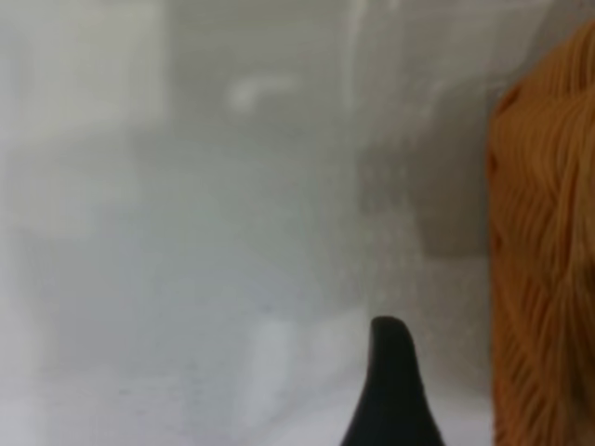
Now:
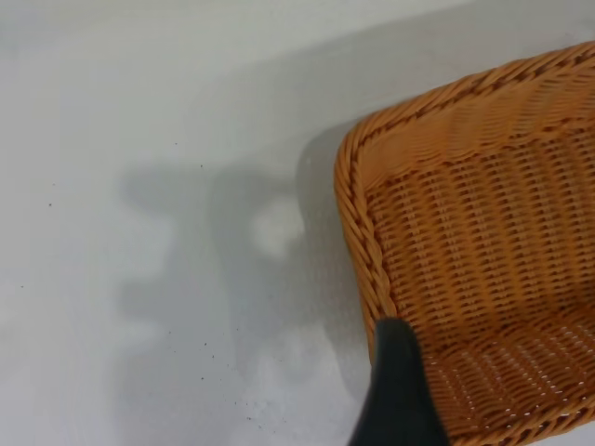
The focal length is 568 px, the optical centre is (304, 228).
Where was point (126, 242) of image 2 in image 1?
out of view
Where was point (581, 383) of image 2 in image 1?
out of view
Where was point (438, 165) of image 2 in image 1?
out of view
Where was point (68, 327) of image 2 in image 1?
out of view
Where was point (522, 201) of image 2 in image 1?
out of view
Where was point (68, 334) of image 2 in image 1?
out of view
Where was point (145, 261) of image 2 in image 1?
out of view
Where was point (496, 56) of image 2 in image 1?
out of view
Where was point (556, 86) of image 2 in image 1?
out of view
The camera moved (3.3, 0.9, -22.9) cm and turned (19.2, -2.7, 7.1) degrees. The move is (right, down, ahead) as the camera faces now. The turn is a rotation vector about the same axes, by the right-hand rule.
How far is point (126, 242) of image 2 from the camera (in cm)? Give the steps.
In image 1: out of view, so can't triangulate
Depth ≈ 33.0 cm
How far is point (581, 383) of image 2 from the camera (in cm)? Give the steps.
In image 1: out of view, so can't triangulate
Depth ≈ 31.3 cm
